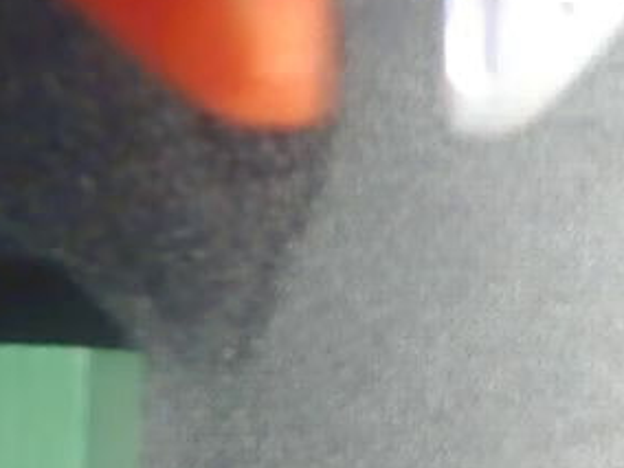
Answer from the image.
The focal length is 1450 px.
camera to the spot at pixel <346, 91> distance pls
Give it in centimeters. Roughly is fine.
13
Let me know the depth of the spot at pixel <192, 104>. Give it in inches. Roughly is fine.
5
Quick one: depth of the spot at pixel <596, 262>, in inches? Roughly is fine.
5
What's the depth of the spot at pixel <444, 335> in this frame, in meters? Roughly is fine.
0.13
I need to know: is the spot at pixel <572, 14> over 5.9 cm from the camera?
Yes.
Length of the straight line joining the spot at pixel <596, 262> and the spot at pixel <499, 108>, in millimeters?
16
